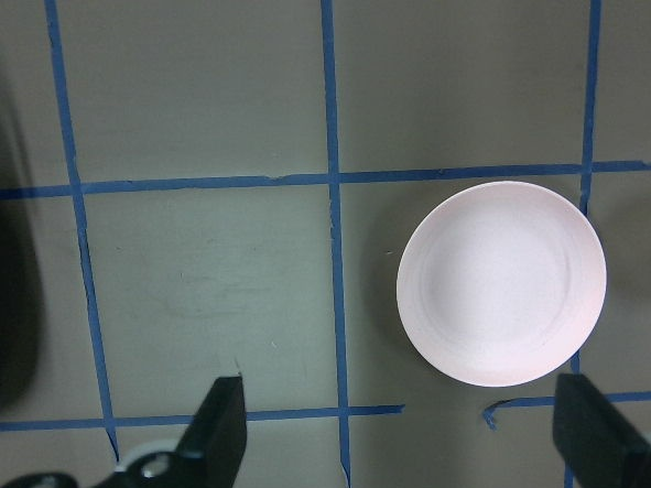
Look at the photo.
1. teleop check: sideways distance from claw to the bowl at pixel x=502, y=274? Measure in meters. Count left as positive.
-0.118
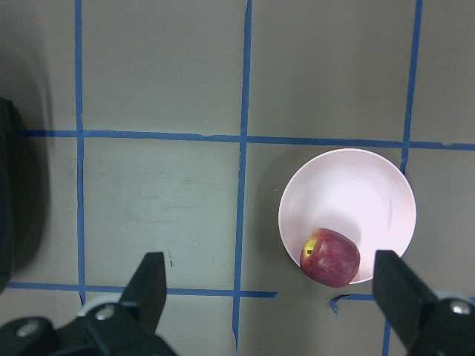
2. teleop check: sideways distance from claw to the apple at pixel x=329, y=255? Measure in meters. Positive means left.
-0.094
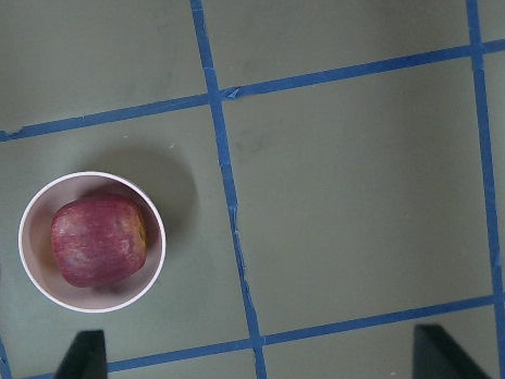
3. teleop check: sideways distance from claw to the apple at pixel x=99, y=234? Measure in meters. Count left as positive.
0.108
